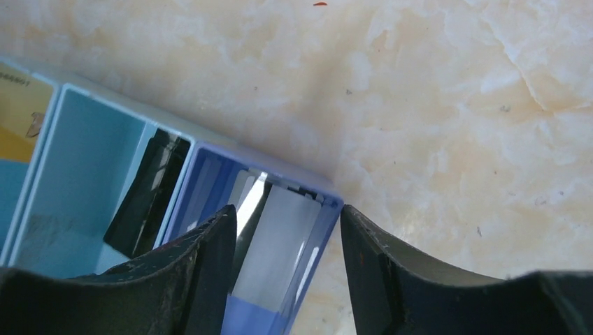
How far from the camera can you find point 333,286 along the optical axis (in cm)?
21.5

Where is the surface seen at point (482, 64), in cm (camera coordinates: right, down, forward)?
(12.0, -6.8, 19.4)

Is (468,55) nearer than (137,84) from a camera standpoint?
Yes

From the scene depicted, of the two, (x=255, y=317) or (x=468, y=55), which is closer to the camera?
(x=468, y=55)

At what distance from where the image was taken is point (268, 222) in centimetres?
20.8

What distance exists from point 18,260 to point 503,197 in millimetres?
292

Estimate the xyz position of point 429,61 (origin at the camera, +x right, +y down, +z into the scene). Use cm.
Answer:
(8.7, -7.1, 19.7)

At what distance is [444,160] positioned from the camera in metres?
0.201

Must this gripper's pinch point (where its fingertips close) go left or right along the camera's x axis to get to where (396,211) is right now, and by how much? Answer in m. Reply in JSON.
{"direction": "right", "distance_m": 0.072}

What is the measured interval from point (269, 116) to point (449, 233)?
0.147 m

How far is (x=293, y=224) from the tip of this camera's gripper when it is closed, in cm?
6.2

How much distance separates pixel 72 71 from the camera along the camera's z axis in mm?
222

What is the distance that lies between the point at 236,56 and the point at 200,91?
1.38 inches

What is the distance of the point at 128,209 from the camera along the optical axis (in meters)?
0.212

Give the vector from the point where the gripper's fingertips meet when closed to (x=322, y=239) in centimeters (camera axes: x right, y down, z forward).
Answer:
(2.1, 2.7, 5.7)

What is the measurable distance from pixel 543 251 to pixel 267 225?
0.185 m

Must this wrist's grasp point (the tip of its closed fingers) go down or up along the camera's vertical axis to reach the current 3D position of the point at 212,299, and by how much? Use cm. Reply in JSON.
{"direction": "down", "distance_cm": 2.4}

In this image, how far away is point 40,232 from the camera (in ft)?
0.552

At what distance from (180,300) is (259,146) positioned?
14.7cm

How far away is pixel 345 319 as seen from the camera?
0.216 meters

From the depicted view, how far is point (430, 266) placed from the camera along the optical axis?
0.251 feet

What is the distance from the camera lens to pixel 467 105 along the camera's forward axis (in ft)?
0.644

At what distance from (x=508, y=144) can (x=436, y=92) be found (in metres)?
0.058

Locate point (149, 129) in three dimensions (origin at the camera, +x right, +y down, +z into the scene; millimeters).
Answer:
(-108, -29, 220)
